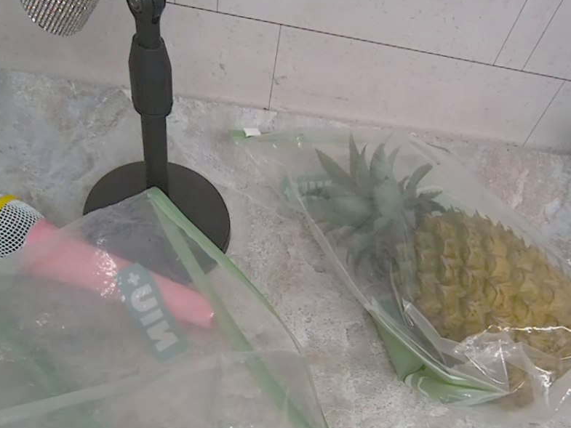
Point [430, 245] lies at roughly 35 cm from the camera.
Point [173, 169] lies at roughly 44 cm from the camera.
Point [227, 138] lies at roughly 50 cm from the camera.
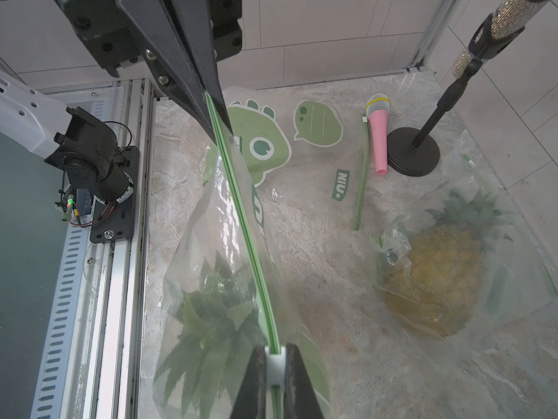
Point [428, 328] lies at roughly 28 cm from the camera.
Point [28, 63] lies at roughly 55 cm from the camera.
Point [306, 56] lies at roughly 66 cm from the camera.
